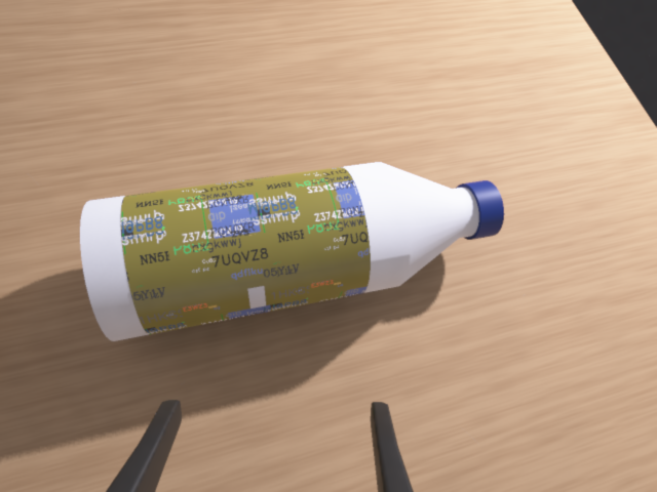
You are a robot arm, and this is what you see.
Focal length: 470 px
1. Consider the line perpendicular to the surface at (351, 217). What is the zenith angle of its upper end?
15°
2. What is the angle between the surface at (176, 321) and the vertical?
8°
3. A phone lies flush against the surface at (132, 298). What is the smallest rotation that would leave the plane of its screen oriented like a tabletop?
47°
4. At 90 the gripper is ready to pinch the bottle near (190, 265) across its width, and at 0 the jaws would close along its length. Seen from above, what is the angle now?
14°
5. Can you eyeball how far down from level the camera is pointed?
64°
